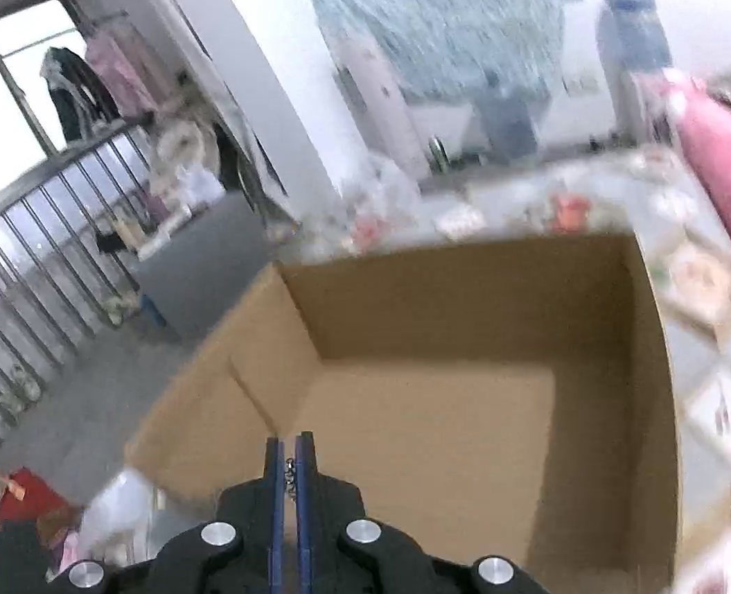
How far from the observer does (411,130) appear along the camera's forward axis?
6.824 ft

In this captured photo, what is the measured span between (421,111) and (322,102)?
0.524 meters

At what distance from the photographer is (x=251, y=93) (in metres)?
1.756

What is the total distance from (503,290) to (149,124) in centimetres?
258.2

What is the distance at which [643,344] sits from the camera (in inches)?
8.43

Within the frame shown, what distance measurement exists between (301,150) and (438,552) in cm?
189.7

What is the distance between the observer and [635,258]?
223 mm

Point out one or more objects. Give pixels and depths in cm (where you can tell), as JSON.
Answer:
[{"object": "small metal chain", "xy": [290, 475]}, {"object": "open cardboard box", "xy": [429, 443], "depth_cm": 29.8}, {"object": "railing", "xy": [12, 276], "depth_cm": 180.8}]

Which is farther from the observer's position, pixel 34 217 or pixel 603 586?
pixel 34 217

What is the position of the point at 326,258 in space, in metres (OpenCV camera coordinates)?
(-0.032, -0.032, 0.349)

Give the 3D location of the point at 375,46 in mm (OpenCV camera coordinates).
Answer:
(102, -1238, 1854)

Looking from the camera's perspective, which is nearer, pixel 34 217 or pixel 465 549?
pixel 465 549

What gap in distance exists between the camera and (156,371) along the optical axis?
5.158 ft

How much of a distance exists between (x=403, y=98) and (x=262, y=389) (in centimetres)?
206.4

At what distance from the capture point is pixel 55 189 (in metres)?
2.014

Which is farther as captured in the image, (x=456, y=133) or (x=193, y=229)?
(x=456, y=133)

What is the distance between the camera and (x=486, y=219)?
1.794ft

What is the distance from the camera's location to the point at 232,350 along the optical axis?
1.050 feet
